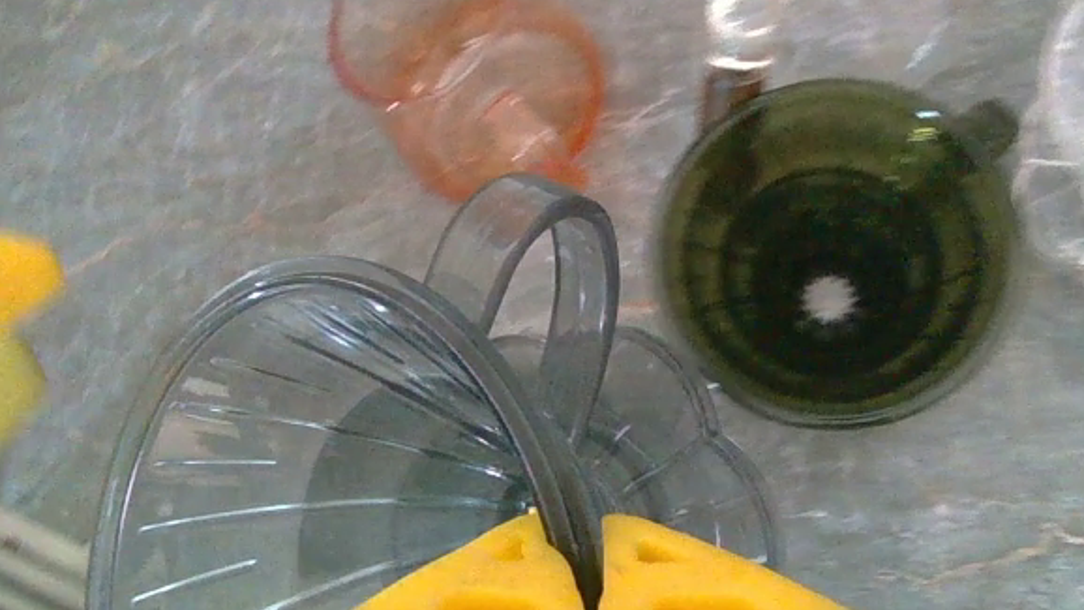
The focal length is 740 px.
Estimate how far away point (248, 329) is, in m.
0.12
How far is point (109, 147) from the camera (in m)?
0.44
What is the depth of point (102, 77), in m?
0.45
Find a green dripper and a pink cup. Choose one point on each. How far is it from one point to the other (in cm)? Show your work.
Green dripper: at (837, 246), depth ≈ 28.0 cm
Pink cup: at (471, 68), depth ≈ 36.7 cm
Offset in the image plane ≈ 18.1 cm
Depth offset = 36.7 − 28.0 = 8.7 cm
Total distance = √(offset in the image plane² + depth offset²) = √(18.1² + 8.7²) = 20.1 cm
